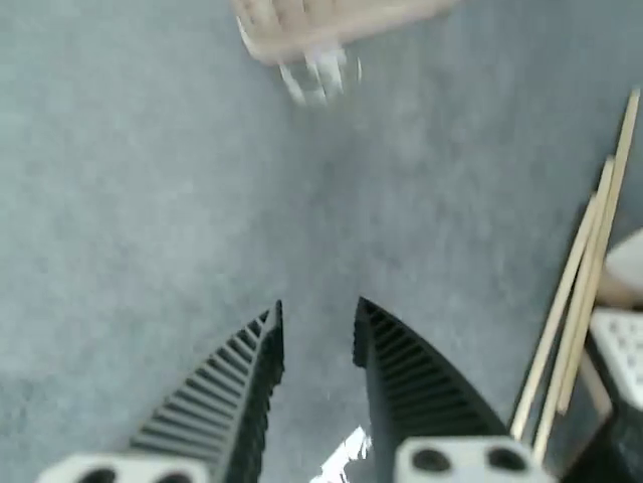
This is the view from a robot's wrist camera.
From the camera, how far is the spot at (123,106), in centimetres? 30.4
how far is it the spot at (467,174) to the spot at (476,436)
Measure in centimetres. 22.3
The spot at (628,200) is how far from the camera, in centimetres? 26.6
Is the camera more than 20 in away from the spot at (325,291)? no
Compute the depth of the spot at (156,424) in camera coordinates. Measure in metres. 0.084
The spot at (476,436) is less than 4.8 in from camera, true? yes
